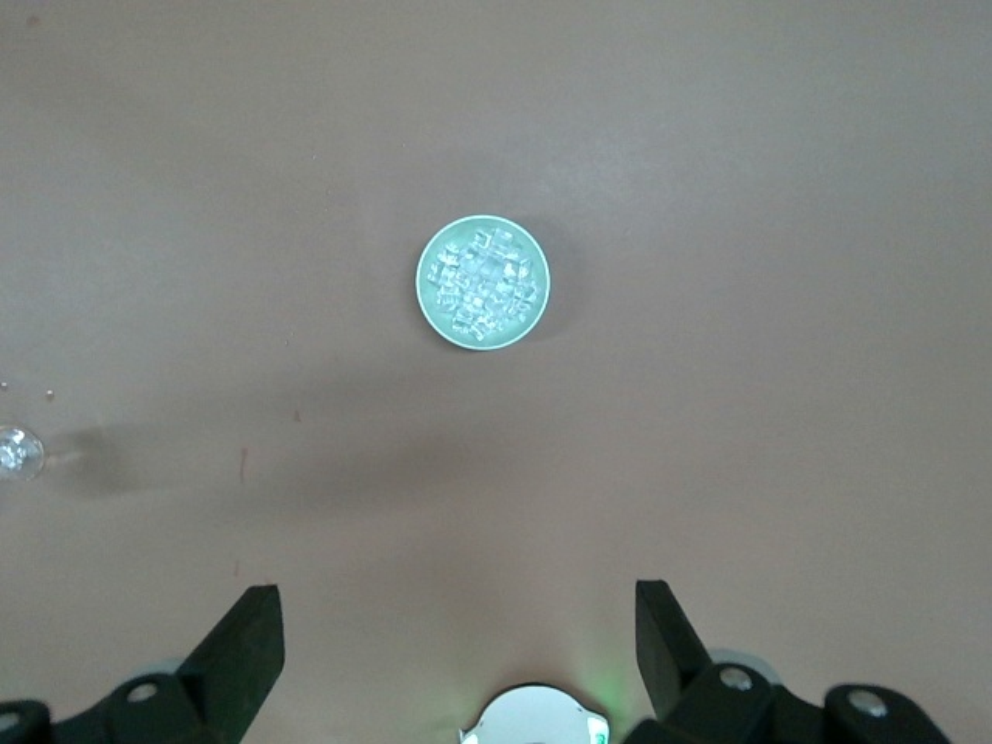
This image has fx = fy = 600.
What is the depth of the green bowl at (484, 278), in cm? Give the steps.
Real size ≈ 13.6 cm
Edges: (482, 216), (482, 349)
Size in pixels = 349 - 216 = 133 px
Depth = focal length * real size / size in pixels = 600 * 13.6 / 133 = 61.4 cm
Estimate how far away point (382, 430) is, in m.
0.687
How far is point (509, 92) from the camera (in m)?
0.614
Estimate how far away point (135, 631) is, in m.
0.741
